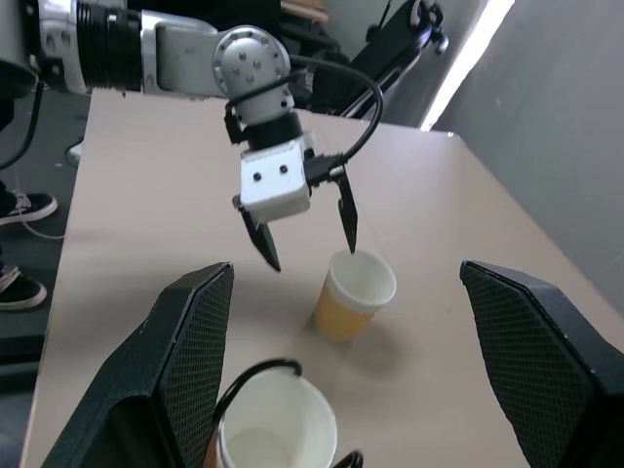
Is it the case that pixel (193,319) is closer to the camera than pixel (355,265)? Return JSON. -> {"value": true}
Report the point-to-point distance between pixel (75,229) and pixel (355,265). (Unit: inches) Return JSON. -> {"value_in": 12.3}
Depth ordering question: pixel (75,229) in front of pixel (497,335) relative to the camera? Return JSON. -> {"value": false}
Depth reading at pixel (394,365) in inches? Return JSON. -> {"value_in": 16.7}
